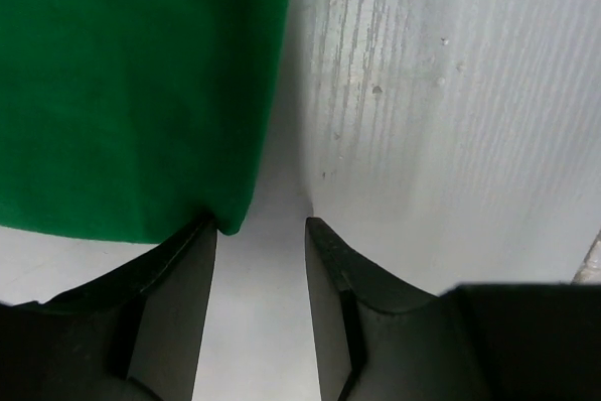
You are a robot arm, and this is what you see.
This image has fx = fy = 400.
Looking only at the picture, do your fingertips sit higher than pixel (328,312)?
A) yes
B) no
A
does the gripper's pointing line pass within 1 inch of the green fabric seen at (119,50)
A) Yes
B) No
B
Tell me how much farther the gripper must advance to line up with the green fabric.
0.8 inches
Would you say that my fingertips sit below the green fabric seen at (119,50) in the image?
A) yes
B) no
A
